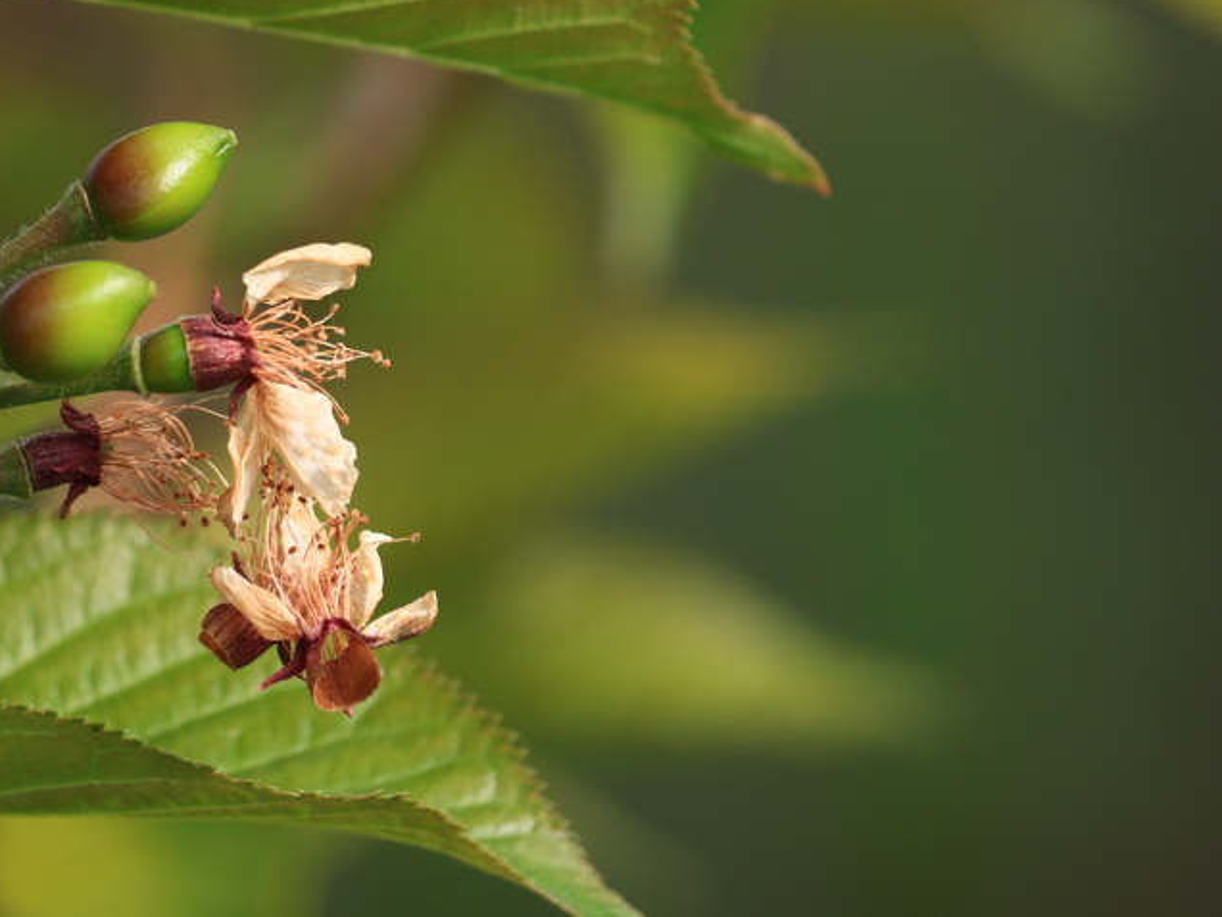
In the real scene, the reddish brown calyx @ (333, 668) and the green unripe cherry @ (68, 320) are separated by 27 mm, point to point.
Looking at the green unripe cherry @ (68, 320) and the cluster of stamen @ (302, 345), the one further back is the cluster of stamen.
